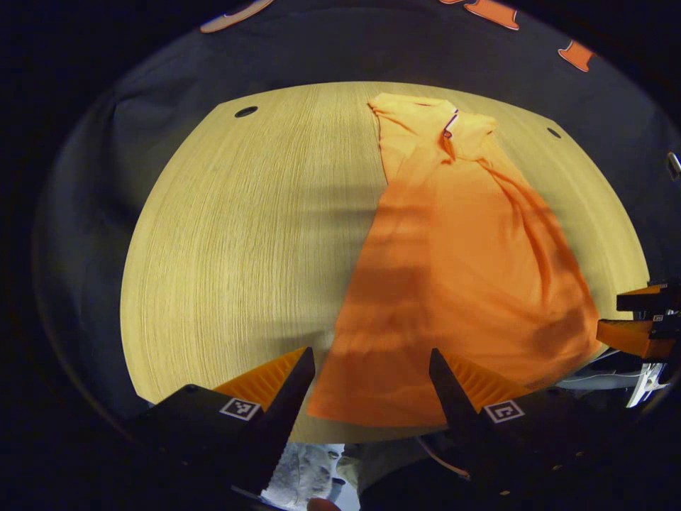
the shirt at (x=459, y=269) z distance from camera ... 9.3 in
the point at (x=236, y=397) vs the bench at (x=240, y=234) farther ... the bench at (x=240, y=234)
distance the bench at (x=240, y=234) to the shirt at (x=459, y=269) ... 11.0 in
dist the point at (x=555, y=309) to the point at (x=499, y=175) ... 10.2 in
